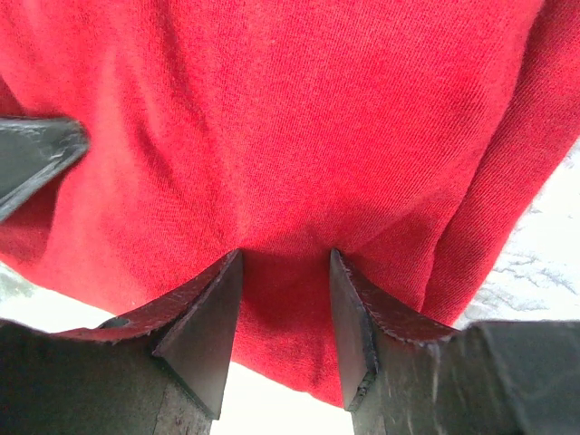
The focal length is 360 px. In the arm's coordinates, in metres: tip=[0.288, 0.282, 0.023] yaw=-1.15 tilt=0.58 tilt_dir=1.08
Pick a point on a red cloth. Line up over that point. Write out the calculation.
Red cloth: at (391, 131)
Going straight down, the gripper lands at: (284, 259)
Gap right in the picture ≈ 0.039 m
Gap up in the picture ≈ 0.057 m
Picture right, in the arm's axes = (cos(yaw), sin(yaw)) = (cos(-1.15), sin(-1.15)) = (0.408, -0.913)
Picture up, in the arm's axes = (-sin(yaw), cos(yaw)) = (0.913, 0.408)
Move = gap right × picture right + gap up × picture up = 0.039 × (0.408, -0.913) + 0.057 × (0.913, 0.408) = (0.068, -0.012) m
Goal = tip + move = (0.288, 0.282) + (0.068, -0.012) = (0.356, 0.270) m
Distance to move = √(0.068² + (-0.012)²) = 0.069 m
Lined up before the move (within 0.02 m)? 0.069 ≥ 0.02, so no
